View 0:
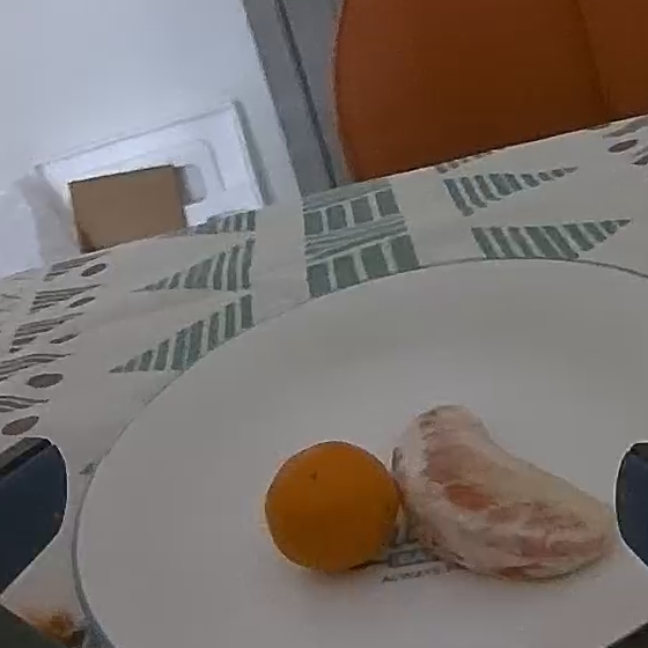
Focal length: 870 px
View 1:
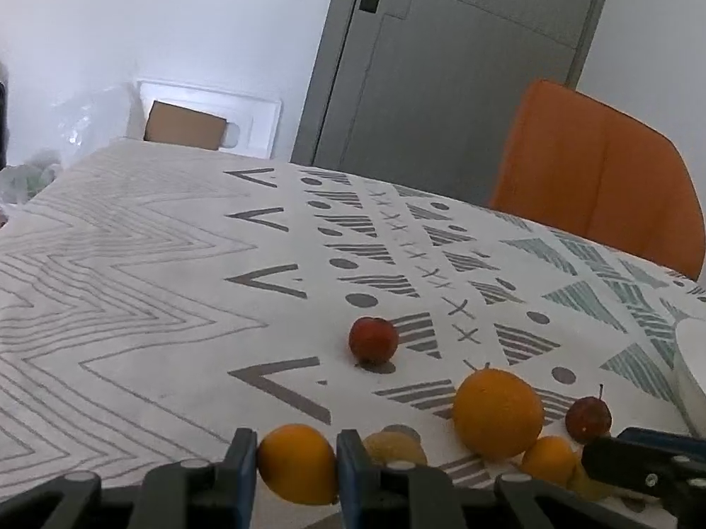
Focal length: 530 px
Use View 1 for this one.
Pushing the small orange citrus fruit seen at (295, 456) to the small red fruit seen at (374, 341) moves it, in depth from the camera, farther
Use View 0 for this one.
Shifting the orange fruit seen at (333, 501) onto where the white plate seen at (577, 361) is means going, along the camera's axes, 8 cm right, 3 cm up and 4 cm forward.
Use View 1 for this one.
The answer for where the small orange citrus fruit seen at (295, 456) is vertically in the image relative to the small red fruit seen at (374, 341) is down.
